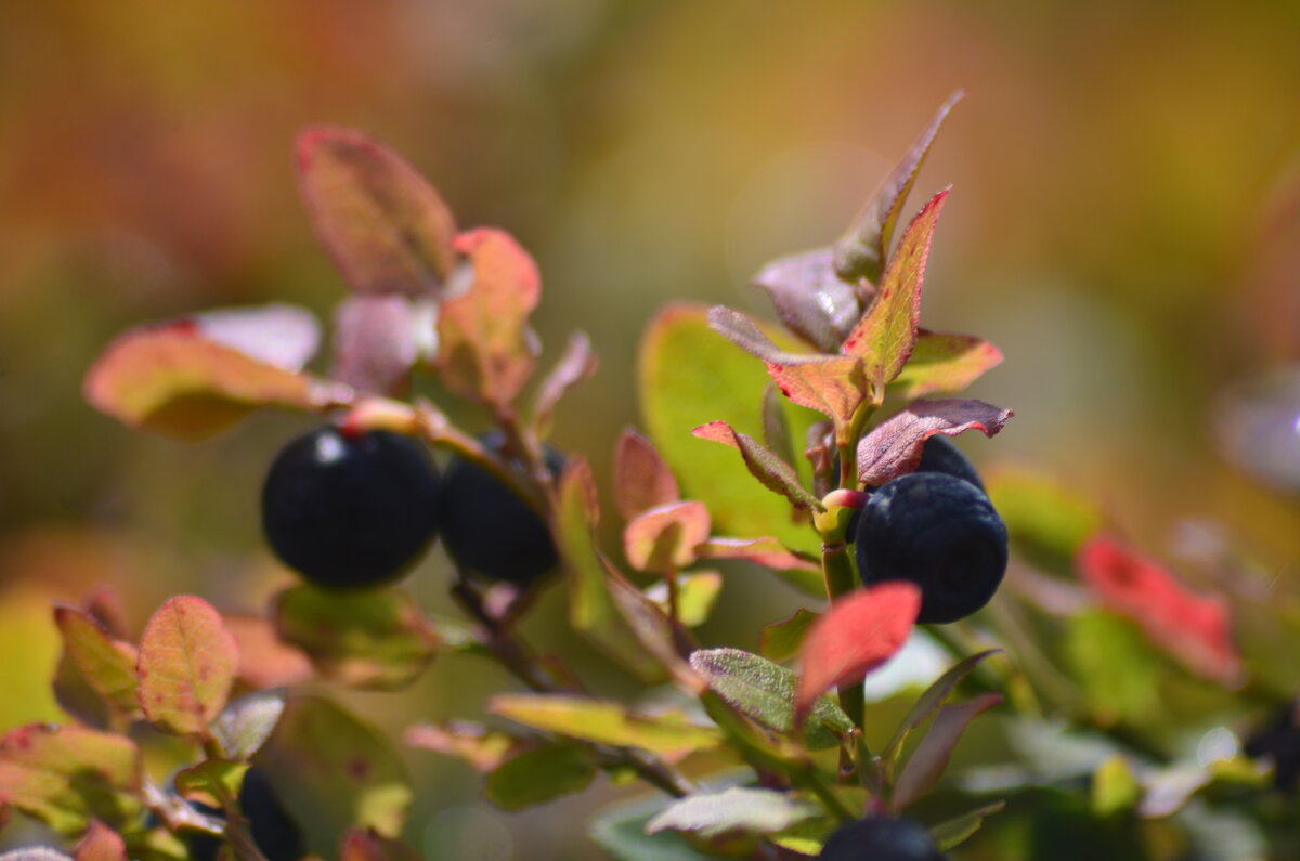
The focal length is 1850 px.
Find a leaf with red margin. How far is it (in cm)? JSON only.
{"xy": [194, 382], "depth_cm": 8.4}
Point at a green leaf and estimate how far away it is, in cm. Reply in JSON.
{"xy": [706, 405], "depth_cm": 8.2}
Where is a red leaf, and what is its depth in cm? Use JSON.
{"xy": [490, 321], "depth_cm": 8.1}
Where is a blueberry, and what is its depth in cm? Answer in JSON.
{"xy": [350, 506], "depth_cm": 8.5}
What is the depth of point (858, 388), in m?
0.068
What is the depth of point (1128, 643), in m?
0.097
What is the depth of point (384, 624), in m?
0.087
